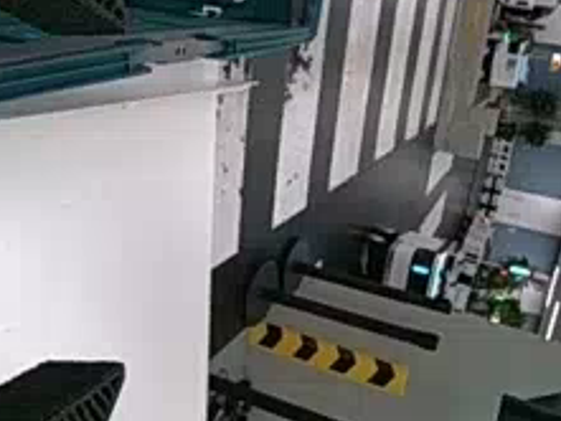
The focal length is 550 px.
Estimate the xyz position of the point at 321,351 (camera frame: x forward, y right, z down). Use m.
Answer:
(2.596, 0.196, 0.662)

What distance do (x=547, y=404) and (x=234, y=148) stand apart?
4.734ft

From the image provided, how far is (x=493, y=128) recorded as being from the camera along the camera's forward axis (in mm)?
7971

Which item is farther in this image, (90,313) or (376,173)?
(376,173)

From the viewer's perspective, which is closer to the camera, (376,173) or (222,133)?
(222,133)

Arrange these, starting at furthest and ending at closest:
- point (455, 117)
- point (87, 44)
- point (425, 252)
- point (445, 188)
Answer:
point (445, 188)
point (455, 117)
point (425, 252)
point (87, 44)

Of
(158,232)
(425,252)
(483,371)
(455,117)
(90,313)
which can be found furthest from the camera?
(455,117)

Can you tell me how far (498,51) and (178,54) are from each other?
29.216 feet

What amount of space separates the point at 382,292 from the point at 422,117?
10.225ft

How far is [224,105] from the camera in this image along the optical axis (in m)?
2.05

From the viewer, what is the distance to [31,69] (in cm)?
19.1

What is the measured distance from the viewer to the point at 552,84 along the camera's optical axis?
12848 mm

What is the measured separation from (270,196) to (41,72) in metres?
2.41

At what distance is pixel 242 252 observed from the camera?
2.47 meters

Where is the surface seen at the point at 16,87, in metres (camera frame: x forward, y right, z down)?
(0.187, -0.085, -0.040)

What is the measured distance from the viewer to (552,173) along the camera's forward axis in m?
13.14

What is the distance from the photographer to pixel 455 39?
239.19 inches

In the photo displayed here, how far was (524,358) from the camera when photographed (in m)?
2.67

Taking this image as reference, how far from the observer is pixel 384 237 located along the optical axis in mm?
4459

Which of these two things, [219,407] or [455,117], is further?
[455,117]

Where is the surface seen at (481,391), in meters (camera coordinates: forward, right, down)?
(2.401, 0.899, 0.815)

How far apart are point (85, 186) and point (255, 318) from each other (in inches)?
91.61

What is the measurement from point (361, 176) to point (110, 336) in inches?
137.66
